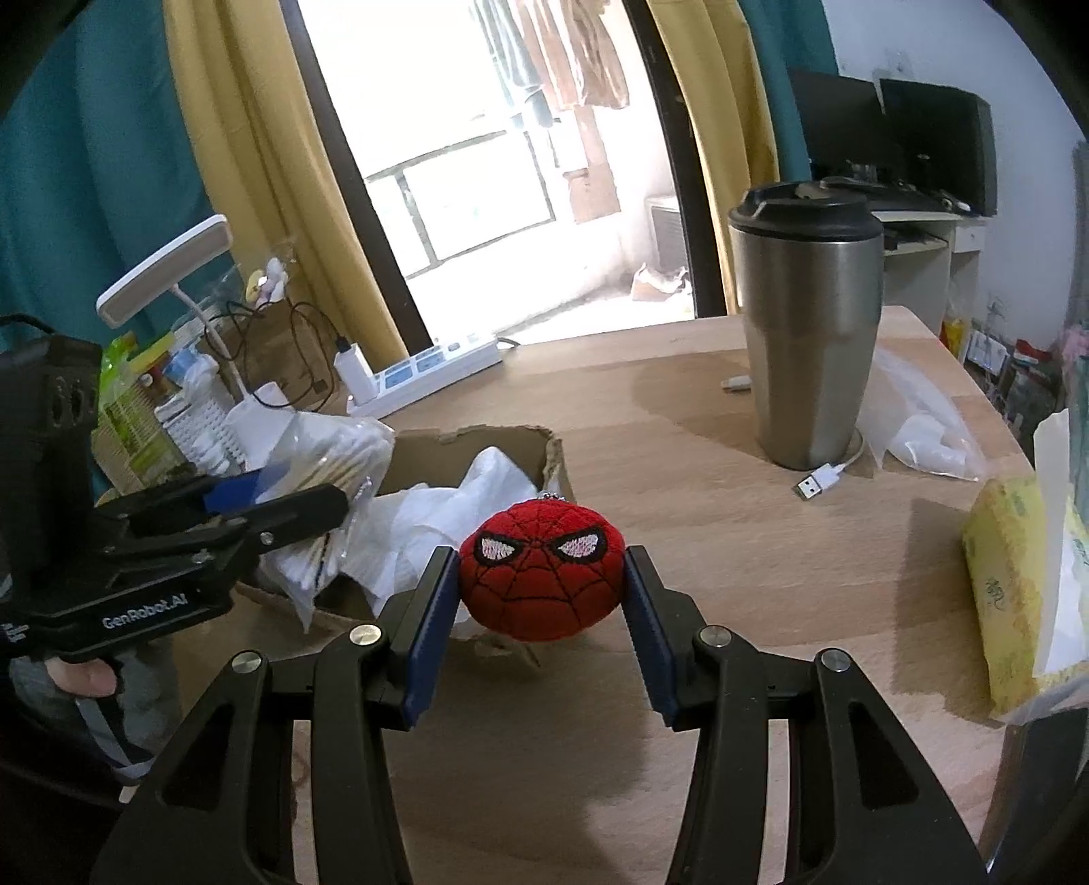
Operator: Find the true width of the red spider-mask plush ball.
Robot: Roughly 0.046 meters
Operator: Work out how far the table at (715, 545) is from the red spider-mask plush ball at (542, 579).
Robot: Roughly 0.152 meters
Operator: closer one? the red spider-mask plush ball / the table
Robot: The red spider-mask plush ball
